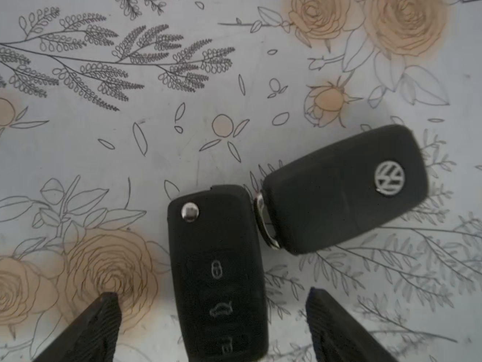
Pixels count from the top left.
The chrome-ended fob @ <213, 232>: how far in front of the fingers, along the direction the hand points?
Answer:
about 0.005 m
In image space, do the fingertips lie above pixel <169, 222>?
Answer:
no
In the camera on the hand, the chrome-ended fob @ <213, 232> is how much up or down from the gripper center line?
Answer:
up by 0.028 m
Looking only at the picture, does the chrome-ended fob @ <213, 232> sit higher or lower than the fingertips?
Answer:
higher
